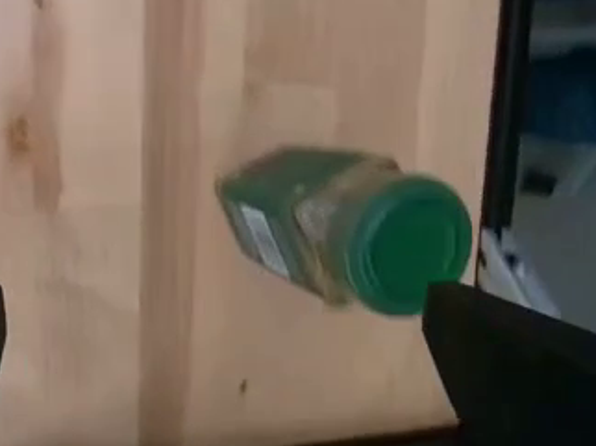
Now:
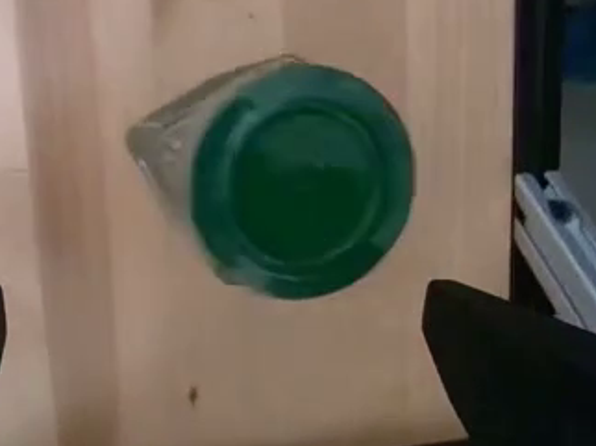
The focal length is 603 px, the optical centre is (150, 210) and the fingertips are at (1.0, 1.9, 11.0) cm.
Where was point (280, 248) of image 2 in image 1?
[394, 288]
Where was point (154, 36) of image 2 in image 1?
[244, 111]
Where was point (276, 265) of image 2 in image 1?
[386, 300]
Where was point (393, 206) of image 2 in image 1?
[458, 263]
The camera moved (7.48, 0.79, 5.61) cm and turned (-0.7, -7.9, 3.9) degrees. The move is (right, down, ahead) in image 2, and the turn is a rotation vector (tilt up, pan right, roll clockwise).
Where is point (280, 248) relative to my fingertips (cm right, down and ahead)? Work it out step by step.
Match in image 1: (394, 288)
Lens distortion: small
Corrected for the turn = (394, 288) rotated by (0.7, 7.9, -3.9) degrees = (502, 265)
Parallax in x = 502 - 280 = 222 px
Pixels from centre = 502 - 150 = 352 px
Depth = (focal length × move right - pixels from centre × move ahead) / parallax = (603 × 7.48 - 352 × 5.61) / 222 = (4510.44 - 1974.72) / 222 = 2535.72 / 222 = 11.4 cm
Right of the camera = (x - centre x) × depth / focal length = (280 - 150) × 11.4 / 603 = 2.5 cm
Down from the camera = (y - centre y) × depth / focal length = (248 - 210) × 11.4 / 603 = 0.7 cm
From the fingertips = (right, down, depth) - fingertips = (2.5, 0.7, 11.4) - (1.0, 1.9, 11.0) = (1.5, -1.2, 0.4) cm
Between the fingers? maybe
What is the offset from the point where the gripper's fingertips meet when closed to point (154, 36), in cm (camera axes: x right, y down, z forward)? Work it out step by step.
Match in image 1: (244, 111)
Lens distortion: small
Corrected for the turn = (244, 111) rotated by (0.7, 7.9, -3.9) degrees = (324, 91)
Parallax in x = 324 - 154 = 170 px
Pixels from centre = 324 - 150 = 174 px
Depth = (focal length × move right - pixels from centre × move ahead) / parallax = (603 × 7.48 - 174 × 5.61) / 170 = (4510.44 - 976.14) / 170 = 3534.3 / 170 = 20.8 cm
Right of the camera = (x - centre x) × depth / focal length = (154 - 150) × 20.8 / 603 = 0.1 cm
Down from the camera = (y - centre y) × depth / focal length = (36 - 210) × 20.8 / 603 = -6.0 cm
From the fingertips = (right, down, depth) - fingertips = (0.1, -6.0, 20.8) - (1.0, 1.9, 11.0) = (-0.9, -7.9, 9.8) cm
Between the fingers? no
